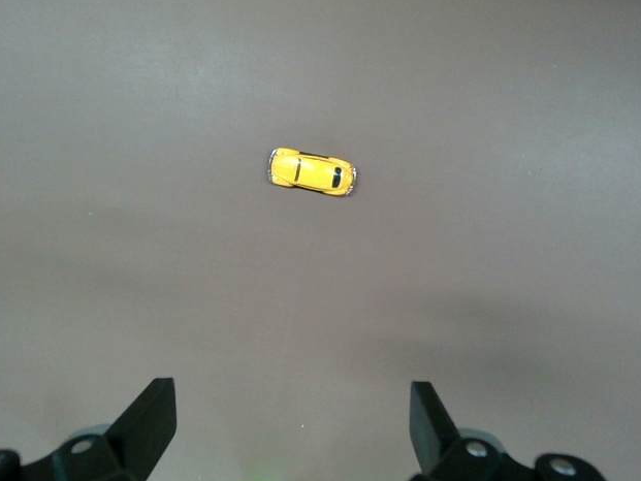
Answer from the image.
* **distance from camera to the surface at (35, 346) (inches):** 24
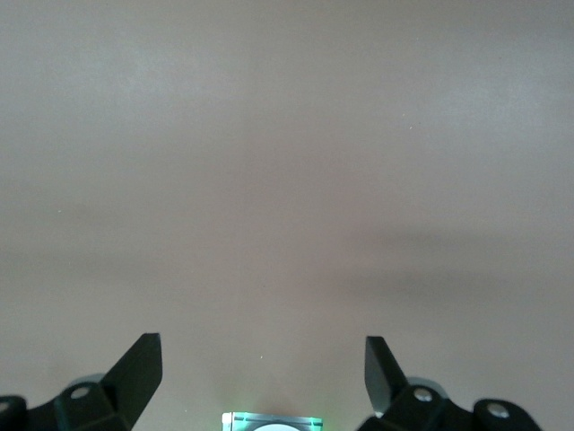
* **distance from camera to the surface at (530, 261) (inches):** 23
